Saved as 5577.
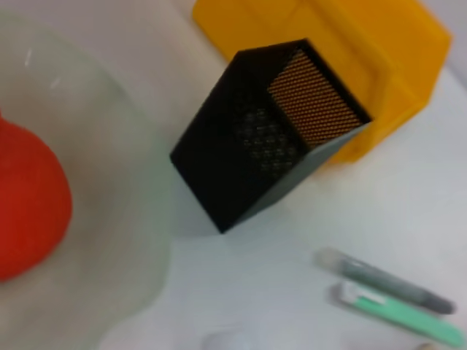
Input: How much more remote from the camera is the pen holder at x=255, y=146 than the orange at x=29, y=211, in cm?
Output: 6 cm
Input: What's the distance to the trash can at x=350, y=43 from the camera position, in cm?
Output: 33 cm
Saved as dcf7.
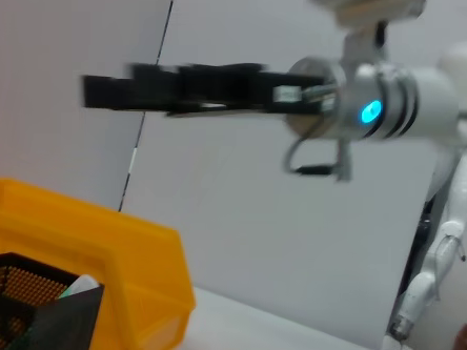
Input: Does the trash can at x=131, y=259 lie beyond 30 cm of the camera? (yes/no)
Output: yes
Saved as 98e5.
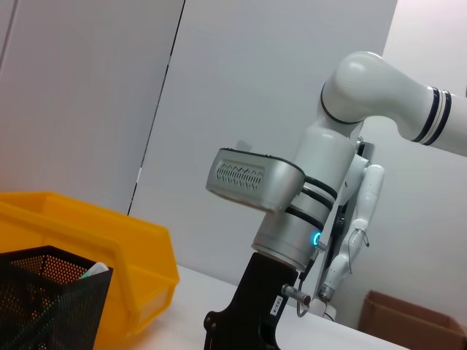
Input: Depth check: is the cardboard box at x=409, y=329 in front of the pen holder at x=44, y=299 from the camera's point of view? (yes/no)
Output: no
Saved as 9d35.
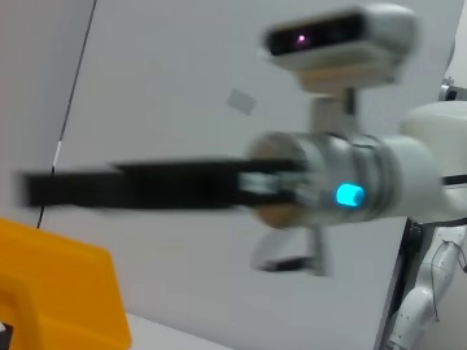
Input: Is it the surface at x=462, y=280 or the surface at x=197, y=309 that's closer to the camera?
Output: the surface at x=197, y=309
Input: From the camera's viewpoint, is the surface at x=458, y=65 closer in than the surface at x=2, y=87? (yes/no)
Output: no
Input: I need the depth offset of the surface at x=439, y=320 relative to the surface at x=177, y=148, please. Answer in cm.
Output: 175 cm
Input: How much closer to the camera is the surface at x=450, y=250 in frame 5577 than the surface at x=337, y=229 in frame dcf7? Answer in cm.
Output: 38 cm
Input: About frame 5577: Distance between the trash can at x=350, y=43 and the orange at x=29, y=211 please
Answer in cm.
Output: 25 cm
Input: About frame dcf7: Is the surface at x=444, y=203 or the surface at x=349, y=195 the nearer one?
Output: the surface at x=349, y=195
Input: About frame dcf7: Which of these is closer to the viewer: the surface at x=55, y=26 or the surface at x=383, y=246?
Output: the surface at x=55, y=26
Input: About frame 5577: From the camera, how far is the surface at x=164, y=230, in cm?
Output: 23 cm
